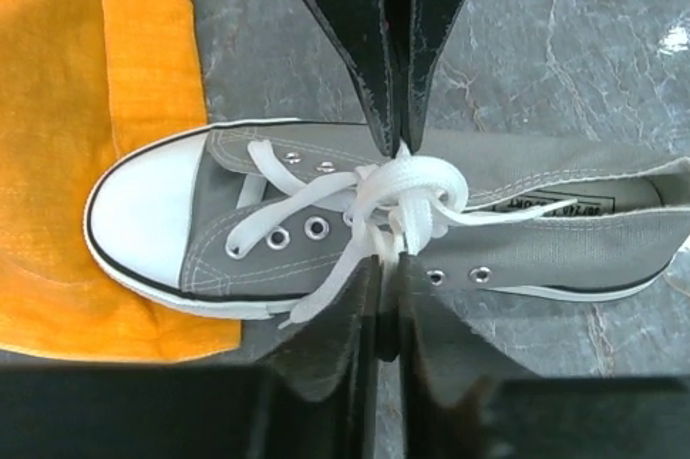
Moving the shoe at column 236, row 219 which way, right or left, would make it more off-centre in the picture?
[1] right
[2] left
2
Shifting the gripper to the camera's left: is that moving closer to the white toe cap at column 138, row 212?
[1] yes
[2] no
1
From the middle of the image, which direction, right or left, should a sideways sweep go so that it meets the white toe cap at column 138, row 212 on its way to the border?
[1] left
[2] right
1
